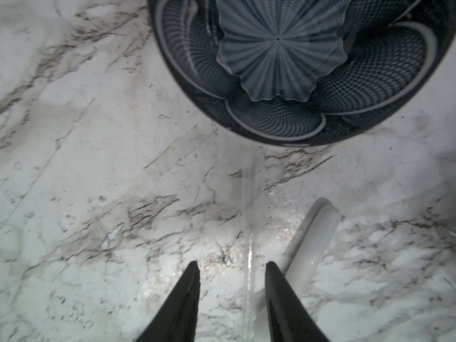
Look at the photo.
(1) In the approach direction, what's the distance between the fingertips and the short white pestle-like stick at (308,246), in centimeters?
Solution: About 2.8 centimeters.
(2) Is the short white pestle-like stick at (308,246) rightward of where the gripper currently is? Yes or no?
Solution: Yes.
